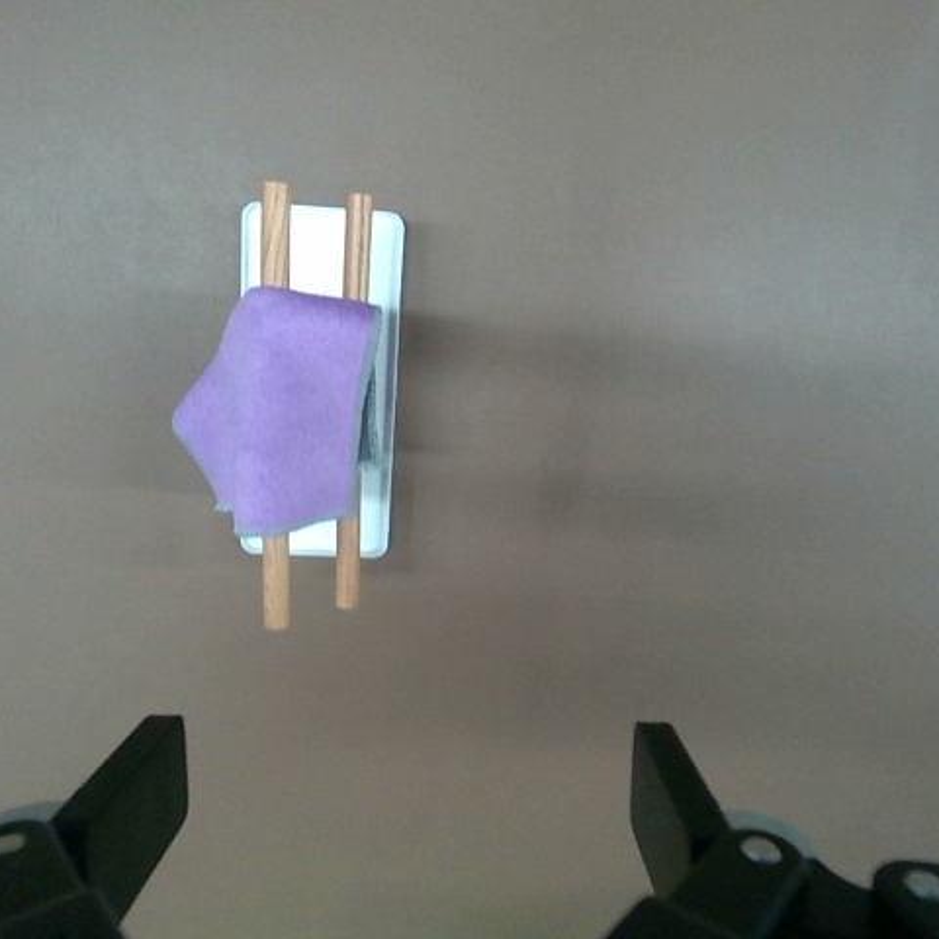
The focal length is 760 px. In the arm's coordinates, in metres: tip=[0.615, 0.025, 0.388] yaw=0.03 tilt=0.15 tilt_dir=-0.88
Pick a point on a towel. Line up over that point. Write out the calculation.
Towel: pixel (280, 421)
Going straight down, the gripper lands at: (393, 453)
Error right in the picture: about -0.059 m
Error up in the picture: about 0.043 m
Picture right, in the arm's axes = (cos(yaw), sin(yaw)) = (cos(0.03), sin(0.03)) = (1.000, 0.030)
Picture up, in the arm's axes = (-sin(yaw), cos(yaw)) = (-0.030, 1.000)
Move = error right * picture right + error up * picture up = -0.059 * (1.000, 0.030) + 0.043 * (-0.030, 1.000) = (-0.060, 0.041) m
New position = tip + move = (0.615, 0.025) + (-0.060, 0.041) = (0.555, 0.066) m
Length of the move = sqrt((-0.060)^2 + 0.041^2) = 0.073 m
Lined up already (within 0.02 m)? 0.073 >= 0.02, so no
